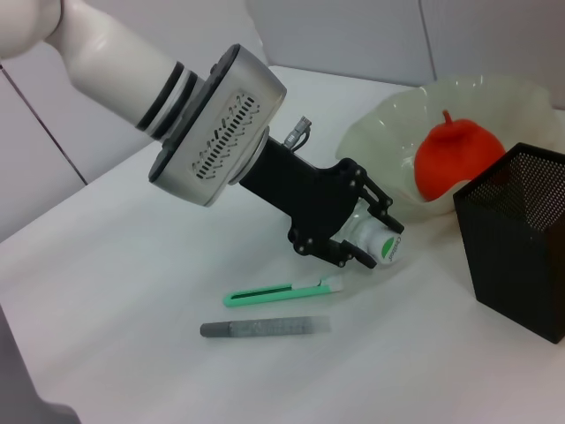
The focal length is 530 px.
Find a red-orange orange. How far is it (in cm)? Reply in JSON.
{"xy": [455, 158], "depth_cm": 51.0}
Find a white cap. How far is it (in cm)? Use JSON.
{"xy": [385, 249], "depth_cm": 47.0}
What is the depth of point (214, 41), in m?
0.966
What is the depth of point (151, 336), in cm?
54.7
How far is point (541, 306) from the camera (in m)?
0.366
